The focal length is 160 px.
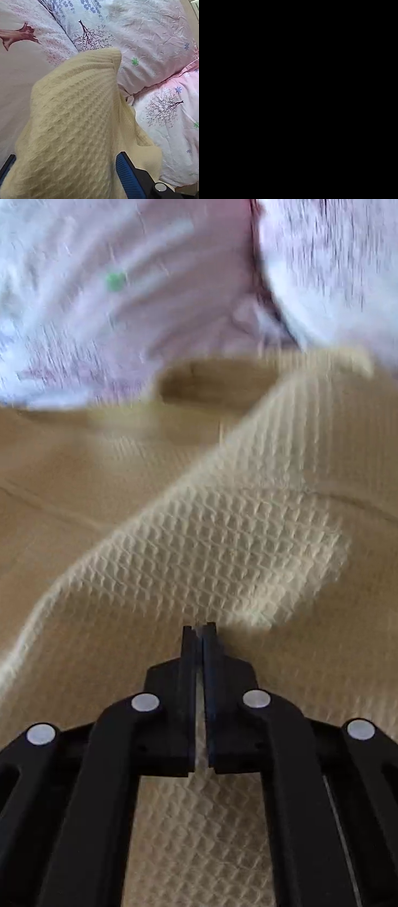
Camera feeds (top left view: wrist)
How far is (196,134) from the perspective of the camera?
475 millimetres

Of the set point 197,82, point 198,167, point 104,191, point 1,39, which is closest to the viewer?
point 104,191

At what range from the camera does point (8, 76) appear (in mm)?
150

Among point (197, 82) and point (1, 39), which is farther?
point (197, 82)

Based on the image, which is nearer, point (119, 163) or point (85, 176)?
point (85, 176)

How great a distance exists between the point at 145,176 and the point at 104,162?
28 mm

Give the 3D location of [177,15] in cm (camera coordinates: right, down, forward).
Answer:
(24.7, -25.3, 40.2)

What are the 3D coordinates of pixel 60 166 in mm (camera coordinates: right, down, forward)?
(-18, 33, 73)

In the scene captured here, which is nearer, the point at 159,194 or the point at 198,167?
the point at 159,194

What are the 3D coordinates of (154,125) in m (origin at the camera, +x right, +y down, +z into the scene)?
(0.186, 0.081, 0.511)

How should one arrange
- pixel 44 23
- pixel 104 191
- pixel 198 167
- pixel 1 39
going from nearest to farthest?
pixel 104 191 → pixel 1 39 → pixel 44 23 → pixel 198 167

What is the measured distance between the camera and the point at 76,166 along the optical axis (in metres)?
0.079

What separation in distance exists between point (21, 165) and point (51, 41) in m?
0.275

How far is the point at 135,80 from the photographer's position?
1.496ft

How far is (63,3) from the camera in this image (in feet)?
1.138

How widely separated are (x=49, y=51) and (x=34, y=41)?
3.5 cm

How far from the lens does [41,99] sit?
92 mm

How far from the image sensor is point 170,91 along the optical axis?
1.625 feet

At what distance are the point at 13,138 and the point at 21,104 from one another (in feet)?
0.130

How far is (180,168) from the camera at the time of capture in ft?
1.773

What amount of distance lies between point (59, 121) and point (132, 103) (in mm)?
462

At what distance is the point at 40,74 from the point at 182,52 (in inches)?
17.24

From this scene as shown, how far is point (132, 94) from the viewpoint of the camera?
51.0cm
